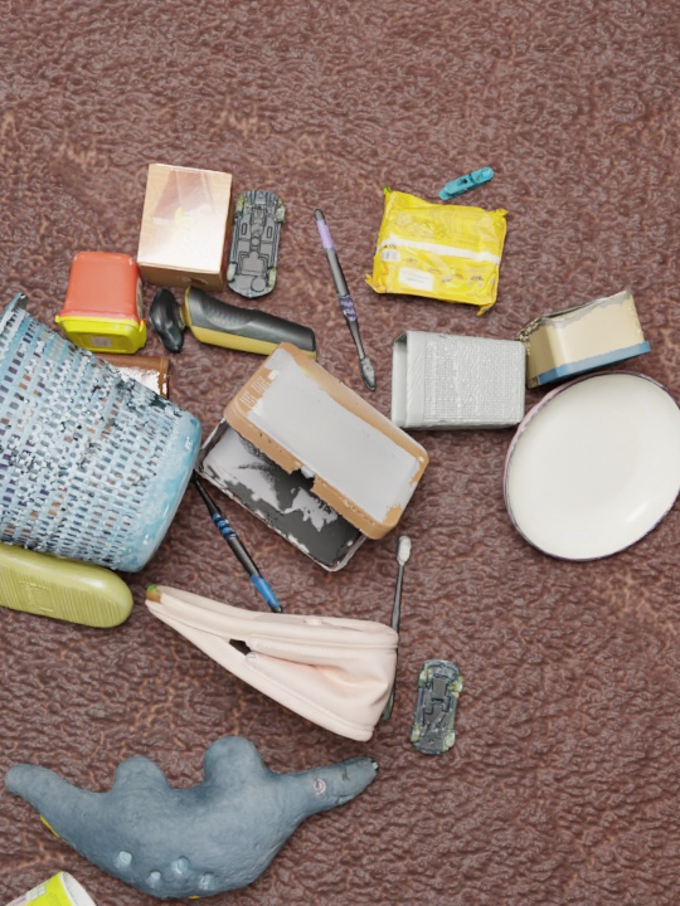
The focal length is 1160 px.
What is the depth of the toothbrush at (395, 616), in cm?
112.3
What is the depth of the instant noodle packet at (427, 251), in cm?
112.3
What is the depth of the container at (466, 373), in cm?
109.8
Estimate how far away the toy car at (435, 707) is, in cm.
111.2
